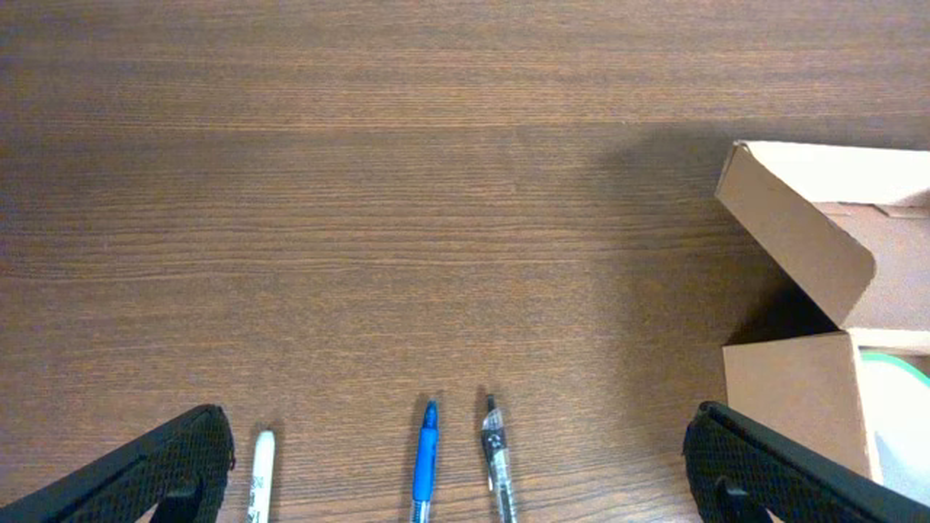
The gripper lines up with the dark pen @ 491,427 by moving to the right.
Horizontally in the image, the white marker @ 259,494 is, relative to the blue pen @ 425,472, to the left.
